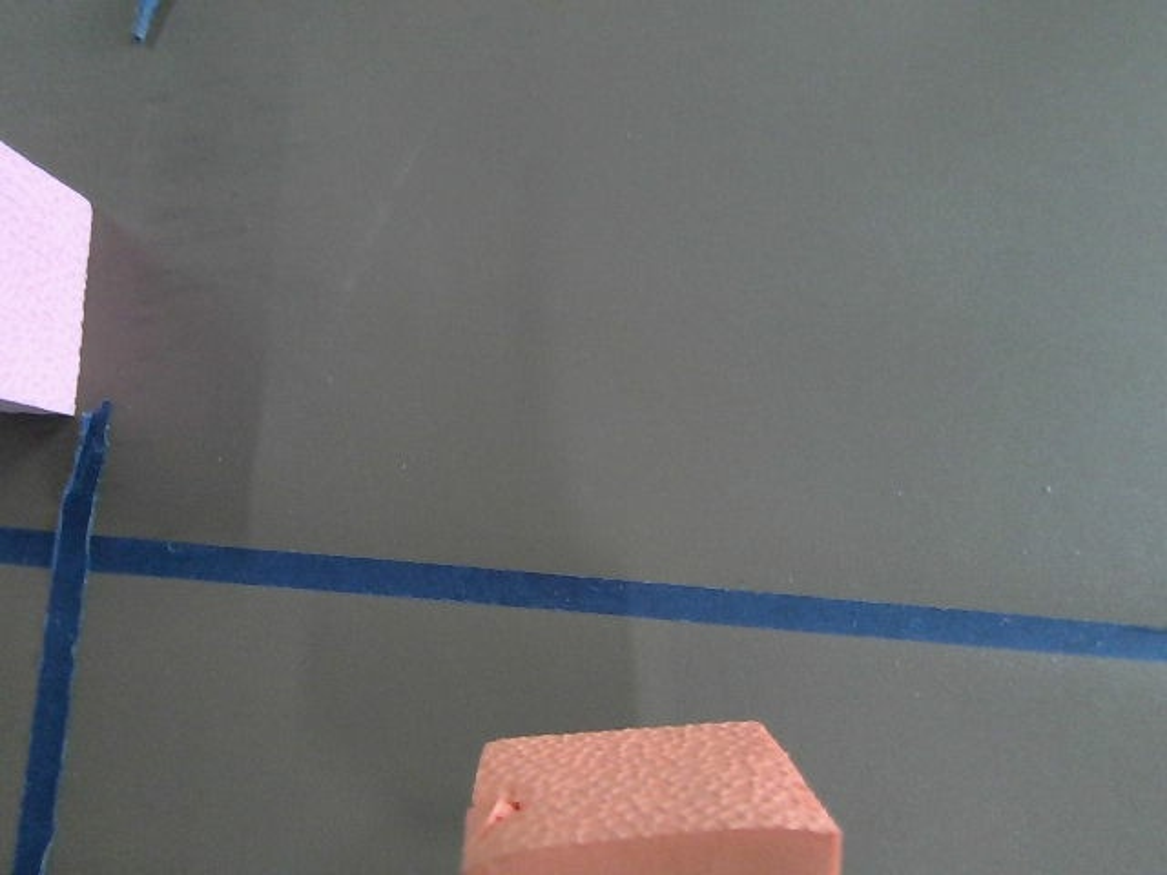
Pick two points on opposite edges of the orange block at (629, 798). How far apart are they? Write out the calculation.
True size ≈ 5.7 cm
Edges: (473, 798), (817, 798)
Apparent size = 817 − 473 = 344 px
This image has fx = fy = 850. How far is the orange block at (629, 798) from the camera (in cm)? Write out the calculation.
Depth = focal length × true size / apparent size = 850 × 5.7 / 344 = 14.1 cm
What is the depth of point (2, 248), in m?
0.202
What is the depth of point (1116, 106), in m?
0.256
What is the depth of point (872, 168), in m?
0.251
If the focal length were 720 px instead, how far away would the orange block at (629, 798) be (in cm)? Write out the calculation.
Depth = focal length × true size / apparent size = 720 × 5.7 / 344 = 11.9 cm
